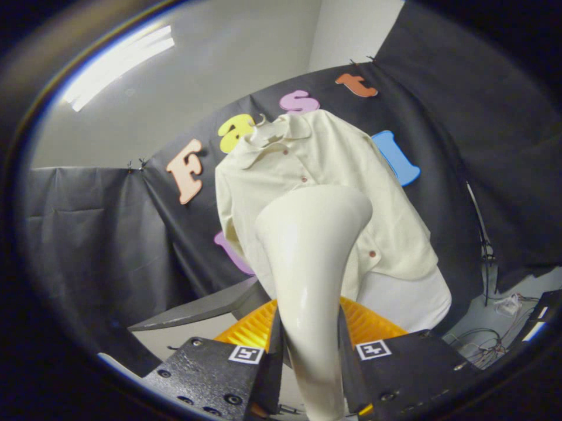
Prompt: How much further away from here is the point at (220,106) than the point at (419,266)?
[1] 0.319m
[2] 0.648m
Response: 2

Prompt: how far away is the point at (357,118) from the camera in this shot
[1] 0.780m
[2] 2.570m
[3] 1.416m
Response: 1

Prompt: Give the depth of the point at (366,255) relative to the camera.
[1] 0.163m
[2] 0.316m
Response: 2

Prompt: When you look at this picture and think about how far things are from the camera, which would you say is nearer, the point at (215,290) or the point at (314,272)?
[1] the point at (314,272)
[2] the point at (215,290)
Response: 1

